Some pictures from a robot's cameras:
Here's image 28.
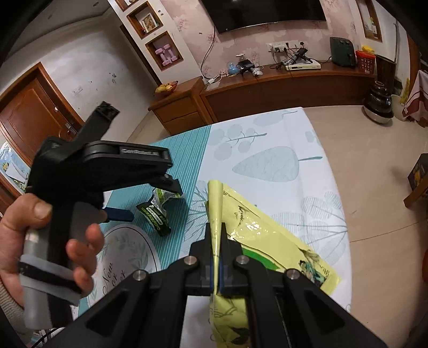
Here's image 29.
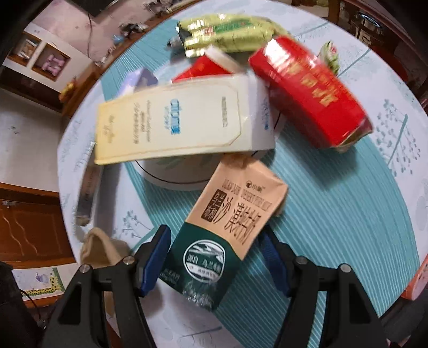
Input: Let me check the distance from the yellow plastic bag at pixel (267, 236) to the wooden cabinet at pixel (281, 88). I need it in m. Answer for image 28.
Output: 1.39 meters
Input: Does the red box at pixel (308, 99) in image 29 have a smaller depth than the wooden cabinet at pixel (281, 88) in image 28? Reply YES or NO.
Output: YES
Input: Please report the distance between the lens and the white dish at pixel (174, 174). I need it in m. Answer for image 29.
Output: 0.15 meters
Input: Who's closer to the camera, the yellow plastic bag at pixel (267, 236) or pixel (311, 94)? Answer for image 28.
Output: the yellow plastic bag at pixel (267, 236)
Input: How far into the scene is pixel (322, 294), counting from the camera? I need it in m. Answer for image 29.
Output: 0.10 meters
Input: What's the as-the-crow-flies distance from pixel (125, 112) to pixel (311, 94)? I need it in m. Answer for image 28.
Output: 2.53 meters
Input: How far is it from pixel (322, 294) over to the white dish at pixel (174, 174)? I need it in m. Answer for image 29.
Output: 0.18 meters
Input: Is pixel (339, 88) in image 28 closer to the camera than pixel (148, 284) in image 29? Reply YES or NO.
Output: NO
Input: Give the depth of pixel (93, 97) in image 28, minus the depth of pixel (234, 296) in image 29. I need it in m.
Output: 1.45 meters
